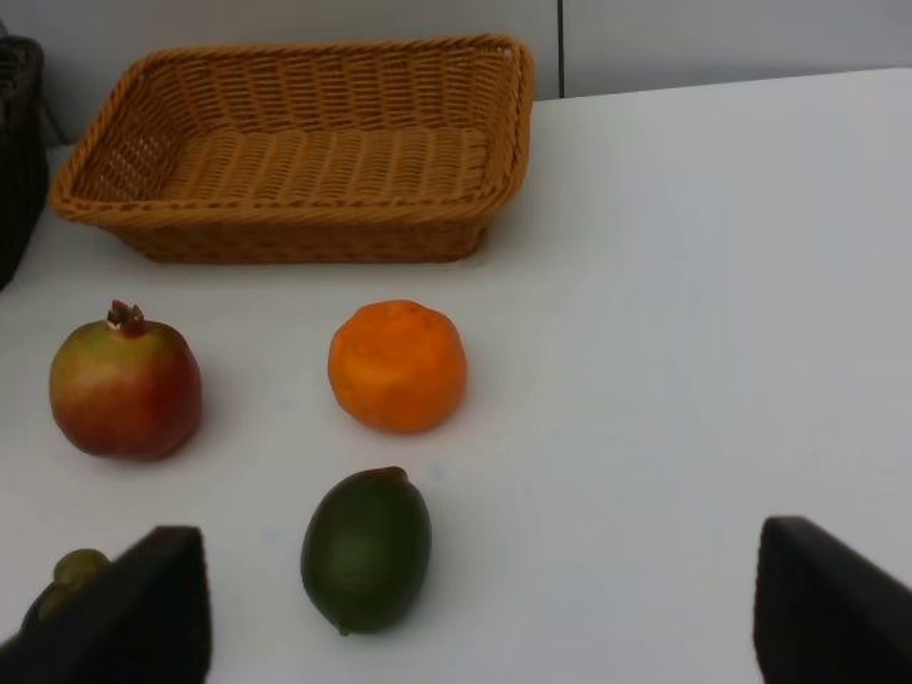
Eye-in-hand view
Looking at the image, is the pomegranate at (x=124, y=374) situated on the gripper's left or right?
left
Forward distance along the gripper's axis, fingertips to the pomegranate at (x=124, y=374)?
288 mm
